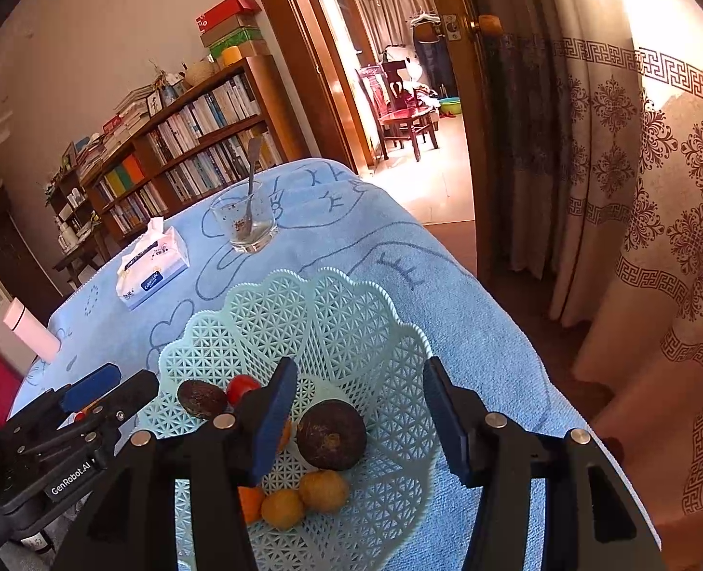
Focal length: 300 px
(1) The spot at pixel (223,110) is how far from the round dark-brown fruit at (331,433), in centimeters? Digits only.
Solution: 137.1
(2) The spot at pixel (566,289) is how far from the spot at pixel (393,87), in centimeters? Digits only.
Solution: 260.9
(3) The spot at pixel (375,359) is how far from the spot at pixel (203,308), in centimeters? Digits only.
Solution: 22.7
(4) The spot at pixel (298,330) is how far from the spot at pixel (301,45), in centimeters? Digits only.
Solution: 131.8
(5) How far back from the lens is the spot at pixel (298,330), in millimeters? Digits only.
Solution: 214
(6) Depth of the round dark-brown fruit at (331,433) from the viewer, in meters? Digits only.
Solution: 0.146
